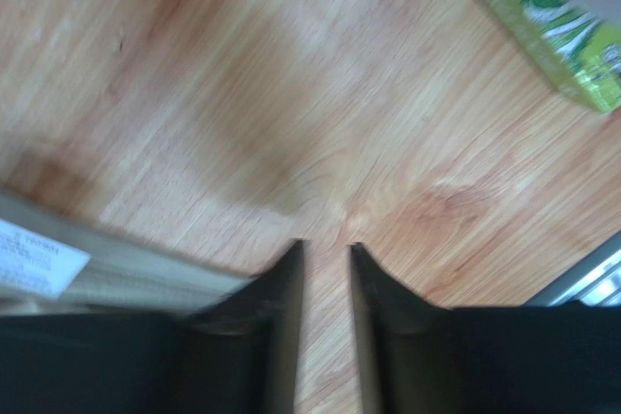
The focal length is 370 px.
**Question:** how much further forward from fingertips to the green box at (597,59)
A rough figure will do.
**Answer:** 3 cm.

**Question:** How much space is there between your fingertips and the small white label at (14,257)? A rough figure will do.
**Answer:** 12 cm.

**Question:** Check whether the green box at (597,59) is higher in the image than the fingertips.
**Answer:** Yes.

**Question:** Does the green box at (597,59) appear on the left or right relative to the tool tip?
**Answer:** Right.

